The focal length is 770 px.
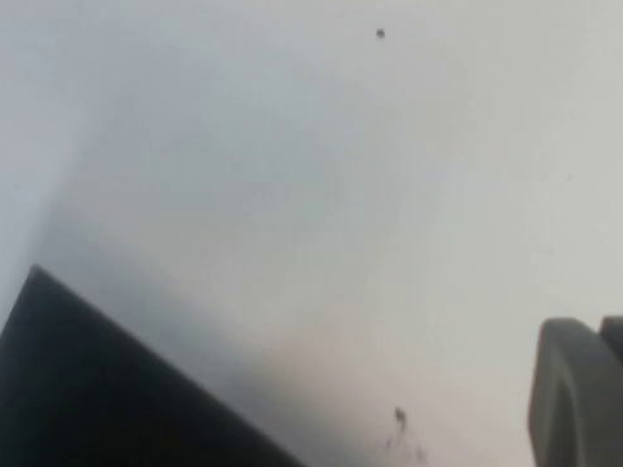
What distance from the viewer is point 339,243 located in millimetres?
256

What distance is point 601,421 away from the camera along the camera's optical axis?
82 millimetres

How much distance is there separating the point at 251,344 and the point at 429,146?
0.088 meters

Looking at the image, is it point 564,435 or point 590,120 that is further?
point 590,120

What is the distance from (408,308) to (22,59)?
0.171m

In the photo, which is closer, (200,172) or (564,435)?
(564,435)

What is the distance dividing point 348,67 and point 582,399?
0.635ft

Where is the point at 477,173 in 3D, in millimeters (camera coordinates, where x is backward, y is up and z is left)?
(-252, 19, -54)

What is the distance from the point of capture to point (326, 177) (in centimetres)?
26.1

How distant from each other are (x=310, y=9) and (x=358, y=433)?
0.146m

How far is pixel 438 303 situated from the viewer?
0.808 feet

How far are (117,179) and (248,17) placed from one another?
0.075 m

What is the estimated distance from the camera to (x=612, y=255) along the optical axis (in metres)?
0.239

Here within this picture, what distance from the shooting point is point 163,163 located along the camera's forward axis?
0.273m

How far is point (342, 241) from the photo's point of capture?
25.6 centimetres

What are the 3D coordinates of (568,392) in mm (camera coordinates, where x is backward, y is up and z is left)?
(-101, -20, -33)

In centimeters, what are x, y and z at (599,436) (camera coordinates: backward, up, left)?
(-7.9, -2.1, -2.9)

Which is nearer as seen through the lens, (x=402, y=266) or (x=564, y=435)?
(x=564, y=435)

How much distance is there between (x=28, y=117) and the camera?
28.7 cm

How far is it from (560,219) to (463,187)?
0.031 meters

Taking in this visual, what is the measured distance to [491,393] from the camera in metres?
0.238
